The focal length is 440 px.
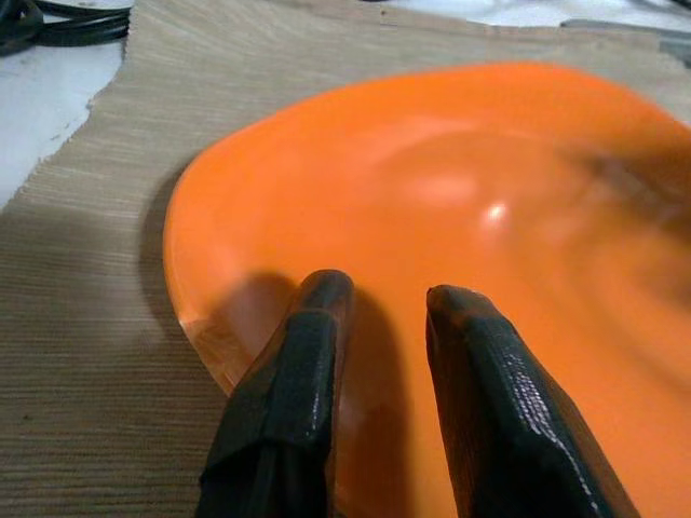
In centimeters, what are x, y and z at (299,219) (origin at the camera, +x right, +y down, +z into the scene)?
(-1.6, -1.4, 14.8)

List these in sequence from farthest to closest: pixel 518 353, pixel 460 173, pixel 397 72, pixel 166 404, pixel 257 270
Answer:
1. pixel 397 72
2. pixel 460 173
3. pixel 257 270
4. pixel 166 404
5. pixel 518 353

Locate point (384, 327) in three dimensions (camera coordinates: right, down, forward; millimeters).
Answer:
(10, 18, 121)

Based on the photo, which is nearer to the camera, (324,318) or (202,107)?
(324,318)

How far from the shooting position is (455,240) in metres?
0.16

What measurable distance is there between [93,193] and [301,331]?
0.12 m

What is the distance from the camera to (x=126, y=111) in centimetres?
18.9

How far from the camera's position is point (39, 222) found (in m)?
0.14

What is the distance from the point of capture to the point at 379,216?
158 mm

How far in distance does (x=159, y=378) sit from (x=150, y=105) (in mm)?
135

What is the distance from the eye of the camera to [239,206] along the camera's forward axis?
0.14 metres

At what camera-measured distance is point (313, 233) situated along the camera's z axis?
0.475ft

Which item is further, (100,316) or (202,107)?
(202,107)

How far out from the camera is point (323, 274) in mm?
100

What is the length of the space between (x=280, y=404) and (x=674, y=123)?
21.9 cm

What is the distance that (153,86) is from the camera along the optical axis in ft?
0.66

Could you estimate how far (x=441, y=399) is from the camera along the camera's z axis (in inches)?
3.32

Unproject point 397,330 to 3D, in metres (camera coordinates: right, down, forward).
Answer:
(0.014, 0.019, 0.121)

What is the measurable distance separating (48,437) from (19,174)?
10.6 centimetres

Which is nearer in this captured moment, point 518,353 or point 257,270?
point 518,353

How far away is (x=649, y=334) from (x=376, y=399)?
99 mm

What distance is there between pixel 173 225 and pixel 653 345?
0.502 feet

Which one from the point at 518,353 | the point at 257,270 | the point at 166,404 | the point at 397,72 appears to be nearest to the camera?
the point at 518,353
